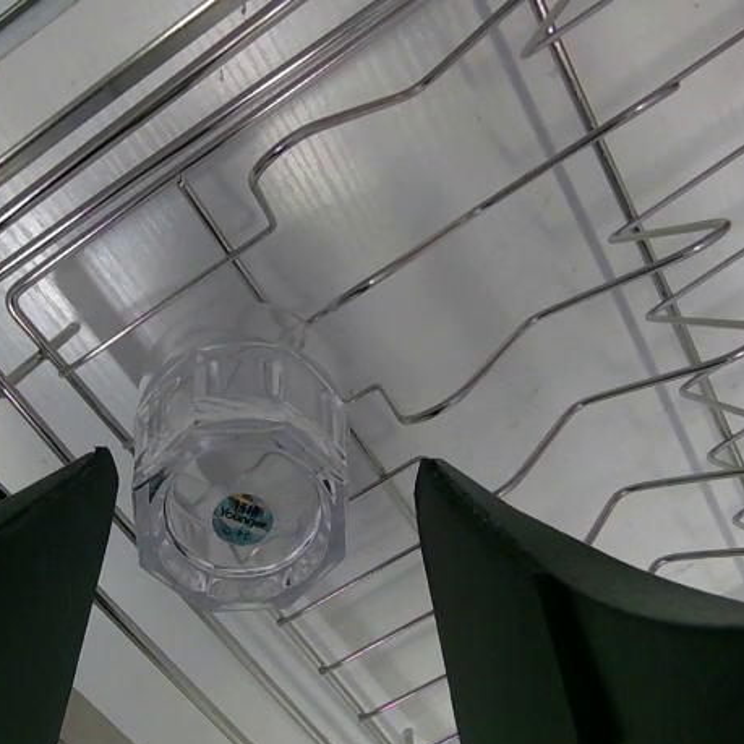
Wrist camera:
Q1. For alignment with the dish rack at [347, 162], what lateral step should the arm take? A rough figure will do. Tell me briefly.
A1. About 2cm right.

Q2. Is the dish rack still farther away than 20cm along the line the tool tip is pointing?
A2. no

